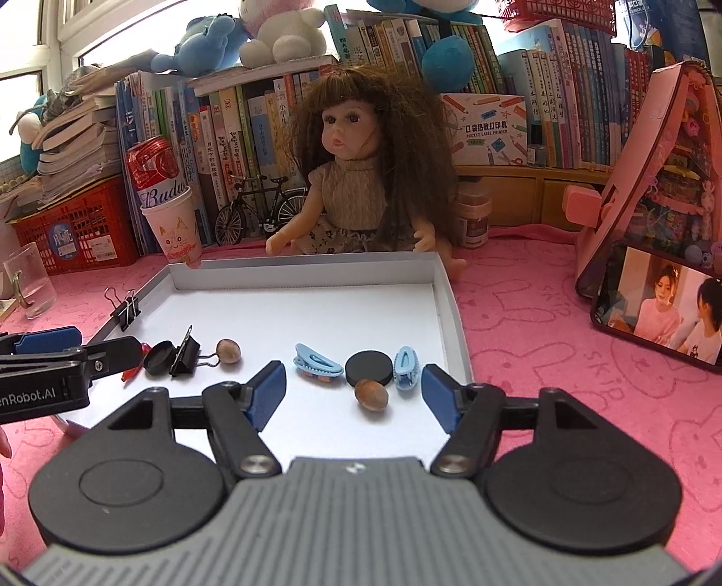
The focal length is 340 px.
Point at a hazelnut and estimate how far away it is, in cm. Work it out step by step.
Location: (371, 395)
Opposite edges: (354, 396), (388, 396)
Apparent span = 388 - 354 = 34 px
True span ≈ 2.1 cm
Distance = focal length · true span / apparent span = 340 · 2.1 / 34 = 21.0 cm
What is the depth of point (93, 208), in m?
0.421
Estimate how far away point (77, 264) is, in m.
0.477
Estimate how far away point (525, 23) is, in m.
0.333
